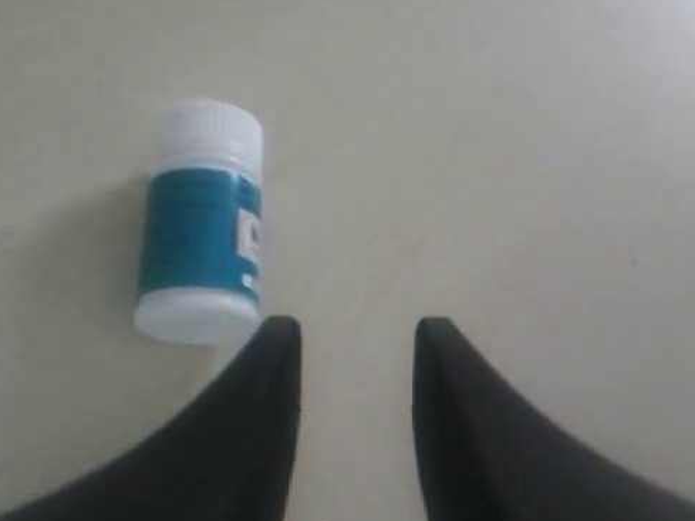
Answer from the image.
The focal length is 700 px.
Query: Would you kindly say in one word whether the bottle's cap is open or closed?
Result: Closed
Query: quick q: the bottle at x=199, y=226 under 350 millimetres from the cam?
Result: Yes.
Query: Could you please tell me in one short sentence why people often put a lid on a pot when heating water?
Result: A lid traps heat, so the water boils faster.
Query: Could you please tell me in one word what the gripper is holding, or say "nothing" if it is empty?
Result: Nothing
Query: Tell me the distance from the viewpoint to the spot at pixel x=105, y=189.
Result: 248 millimetres.
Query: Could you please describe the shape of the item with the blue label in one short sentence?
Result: It is roughly cylindrical.
